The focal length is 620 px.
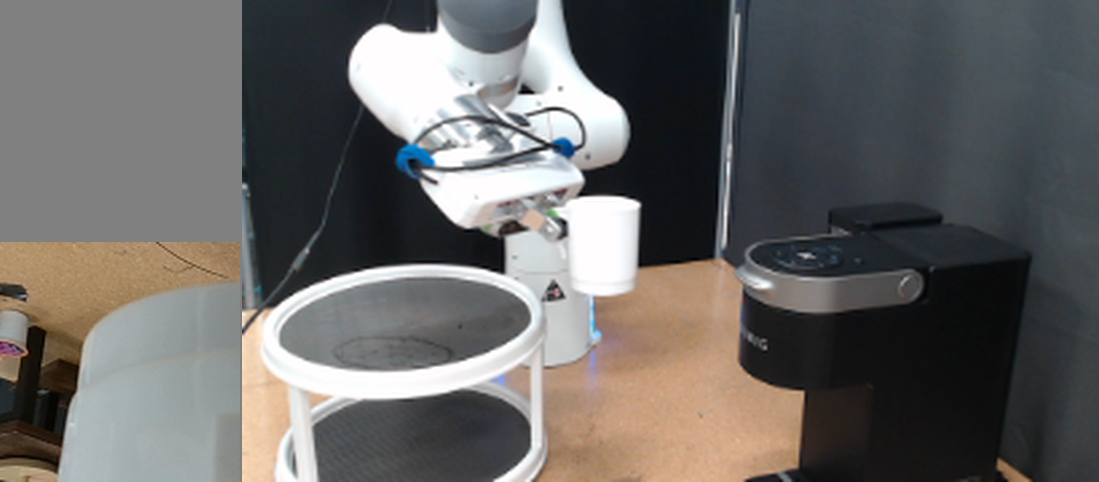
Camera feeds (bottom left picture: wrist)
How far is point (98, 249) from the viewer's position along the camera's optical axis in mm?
597

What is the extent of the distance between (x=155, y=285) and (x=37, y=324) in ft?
0.656

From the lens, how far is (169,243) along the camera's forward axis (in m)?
0.569

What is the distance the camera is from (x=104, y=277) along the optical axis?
64.7 cm

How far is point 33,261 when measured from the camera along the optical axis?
0.639m

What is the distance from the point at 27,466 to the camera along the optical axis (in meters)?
0.797

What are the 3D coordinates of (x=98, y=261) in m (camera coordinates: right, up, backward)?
(-0.021, 0.100, -0.620)

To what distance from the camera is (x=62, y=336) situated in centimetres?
81.1

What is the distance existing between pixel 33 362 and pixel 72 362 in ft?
0.437

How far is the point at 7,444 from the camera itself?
2.504ft

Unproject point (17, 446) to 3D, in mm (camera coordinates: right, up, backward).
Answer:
(-126, -104, -768)

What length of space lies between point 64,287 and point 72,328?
10.6 cm

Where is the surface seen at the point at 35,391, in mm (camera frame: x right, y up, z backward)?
(-102, -36, -757)

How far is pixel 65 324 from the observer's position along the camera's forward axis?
2.539 ft

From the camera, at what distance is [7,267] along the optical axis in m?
0.659
